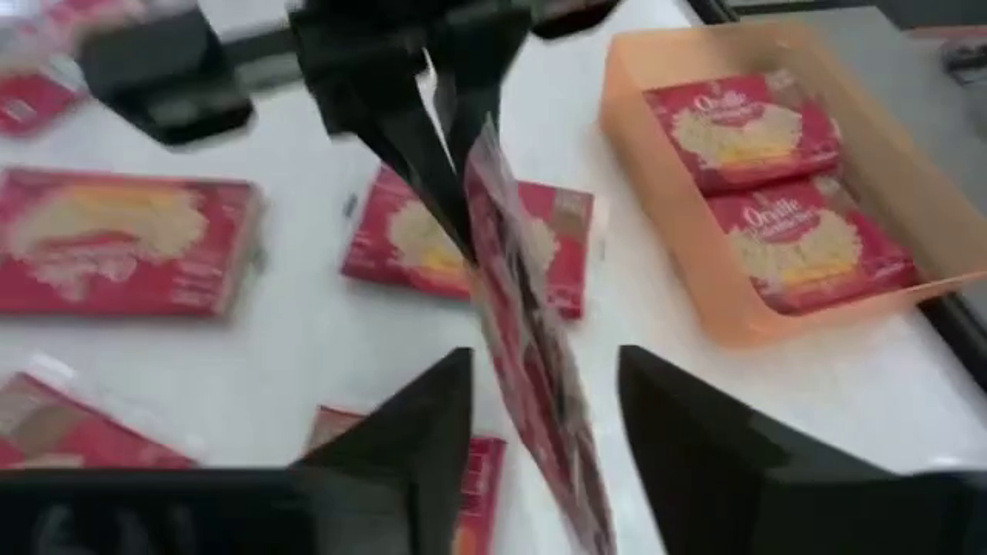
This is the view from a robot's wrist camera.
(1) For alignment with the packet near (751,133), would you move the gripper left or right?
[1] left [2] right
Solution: [2]
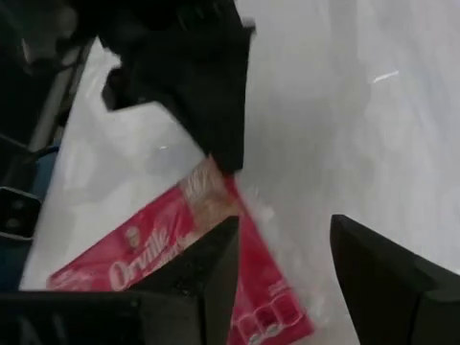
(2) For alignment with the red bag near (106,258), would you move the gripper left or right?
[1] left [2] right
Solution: [1]
